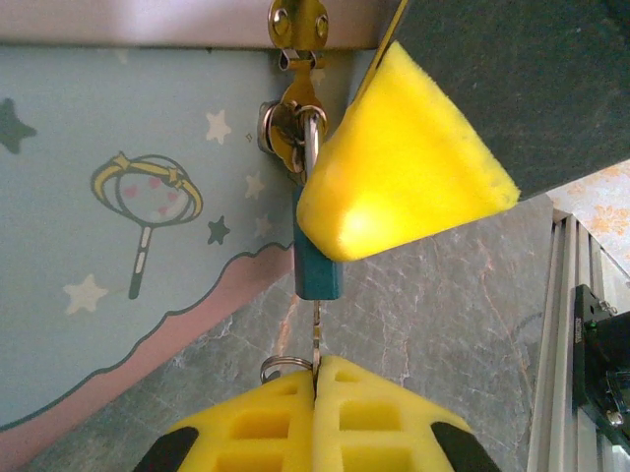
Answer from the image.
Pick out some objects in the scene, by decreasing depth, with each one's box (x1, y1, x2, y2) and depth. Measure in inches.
- teal padlock: [293, 186, 343, 300]; 3.2 in
- yellow sponge: [297, 42, 519, 262]; 2.7 in

